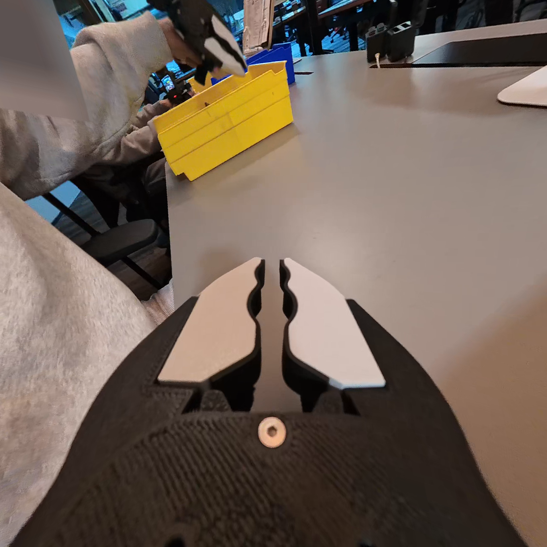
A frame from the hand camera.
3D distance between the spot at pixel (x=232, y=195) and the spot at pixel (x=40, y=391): 333 mm.
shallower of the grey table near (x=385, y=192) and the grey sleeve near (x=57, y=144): The grey table.
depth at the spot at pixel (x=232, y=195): 395 mm.
